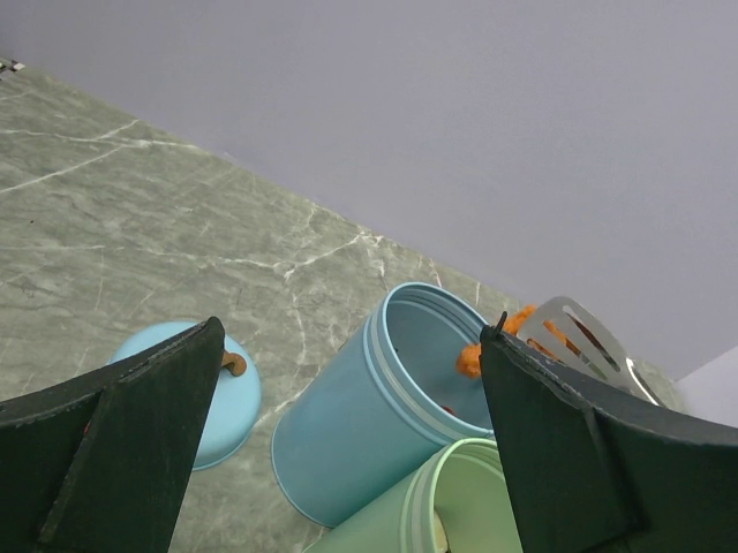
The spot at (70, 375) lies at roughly 29.5 centimeters from the camera.
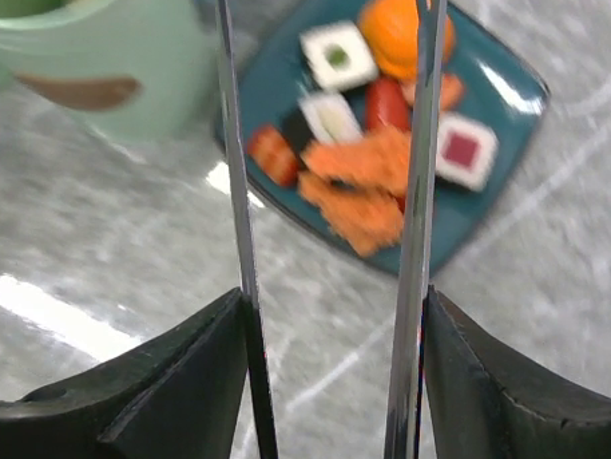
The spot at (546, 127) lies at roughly 37.2 centimeters from the camera.
